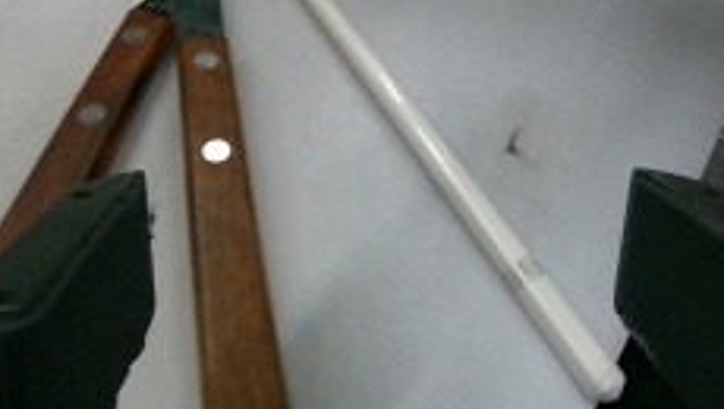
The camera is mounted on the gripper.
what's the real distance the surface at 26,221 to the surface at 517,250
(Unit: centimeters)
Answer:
11 centimeters
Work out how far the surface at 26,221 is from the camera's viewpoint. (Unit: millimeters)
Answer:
136 millimeters
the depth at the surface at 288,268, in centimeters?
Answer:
16 centimeters
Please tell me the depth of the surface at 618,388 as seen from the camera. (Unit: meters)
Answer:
0.15 meters
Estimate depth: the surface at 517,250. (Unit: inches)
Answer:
6 inches
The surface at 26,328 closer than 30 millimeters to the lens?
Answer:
no
